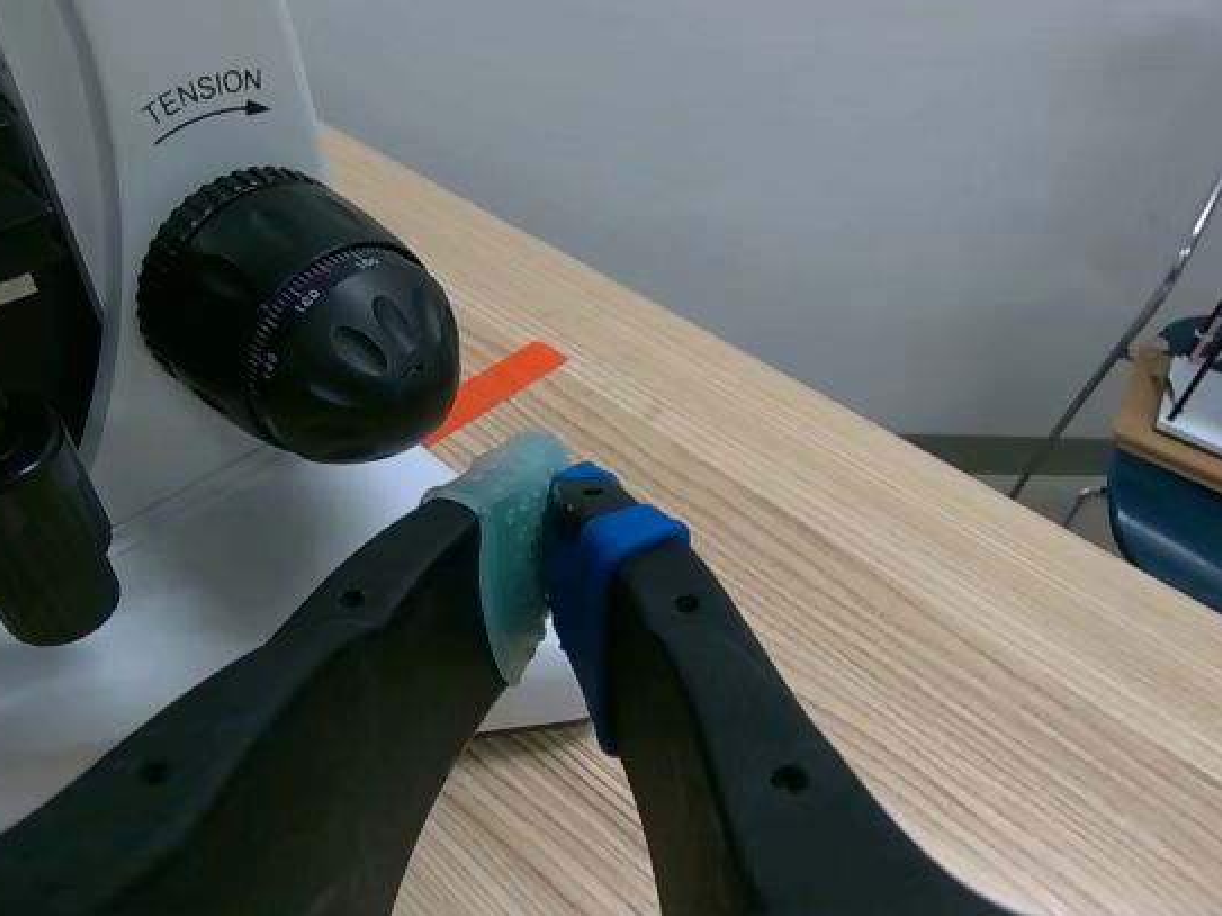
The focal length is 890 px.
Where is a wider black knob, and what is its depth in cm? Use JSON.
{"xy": [237, 286], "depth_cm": 17.7}
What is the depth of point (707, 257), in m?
1.150
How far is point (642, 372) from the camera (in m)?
0.408
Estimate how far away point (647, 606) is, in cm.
9.0
